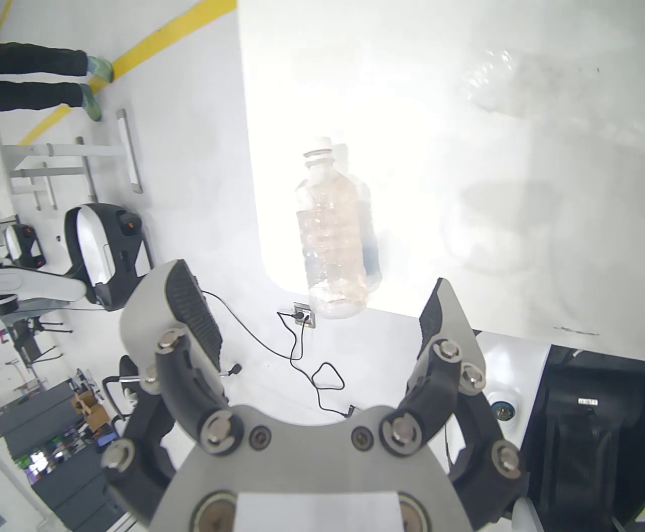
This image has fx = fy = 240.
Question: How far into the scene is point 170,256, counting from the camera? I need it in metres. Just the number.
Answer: 1.51

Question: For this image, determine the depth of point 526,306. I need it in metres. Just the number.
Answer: 0.22

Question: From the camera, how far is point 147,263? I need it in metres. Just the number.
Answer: 1.59

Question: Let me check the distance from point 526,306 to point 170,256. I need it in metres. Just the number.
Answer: 1.72

